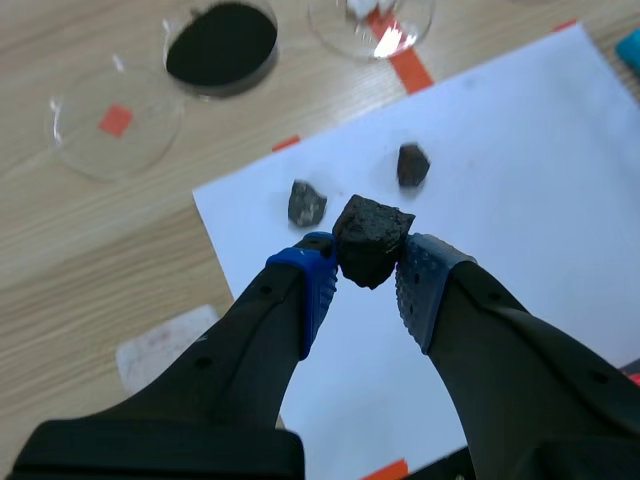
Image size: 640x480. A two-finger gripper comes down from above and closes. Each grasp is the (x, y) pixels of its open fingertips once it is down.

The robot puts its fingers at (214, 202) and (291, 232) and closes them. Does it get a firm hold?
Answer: No

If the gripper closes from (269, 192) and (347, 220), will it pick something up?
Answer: Yes

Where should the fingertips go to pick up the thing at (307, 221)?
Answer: [[272, 217], [344, 200]]

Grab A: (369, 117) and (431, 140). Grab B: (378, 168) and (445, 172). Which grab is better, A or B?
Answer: B

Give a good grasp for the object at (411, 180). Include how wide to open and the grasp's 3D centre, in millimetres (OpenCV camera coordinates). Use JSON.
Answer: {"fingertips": [[379, 156], [442, 180]], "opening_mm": 43, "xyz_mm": [55, -50, 249]}

